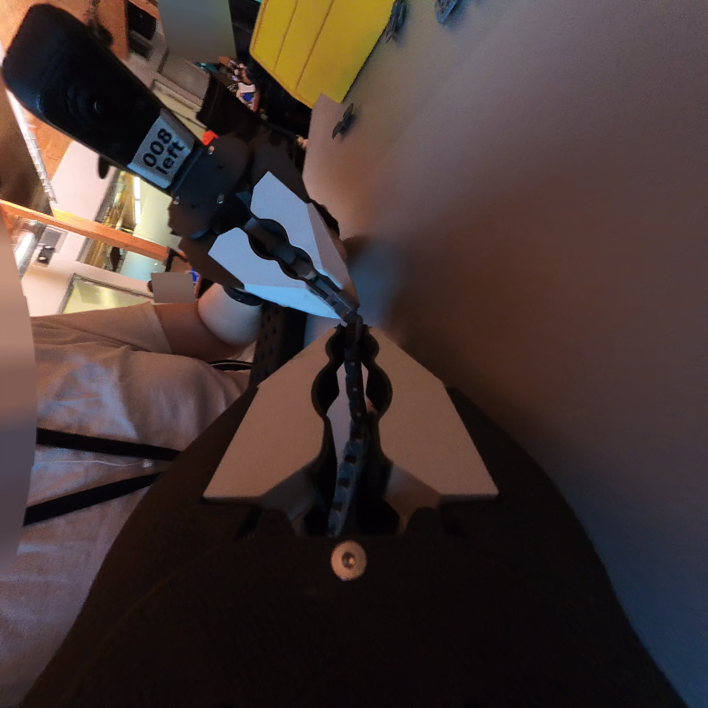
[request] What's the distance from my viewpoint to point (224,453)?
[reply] Looks like 7.3 cm.
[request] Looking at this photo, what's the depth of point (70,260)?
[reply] I'd say 423.1 cm.
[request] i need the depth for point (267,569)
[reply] Close to 4.9 cm.
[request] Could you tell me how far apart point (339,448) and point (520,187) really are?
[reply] Around 15.9 cm.
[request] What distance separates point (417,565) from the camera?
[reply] Its depth is about 4.9 cm.
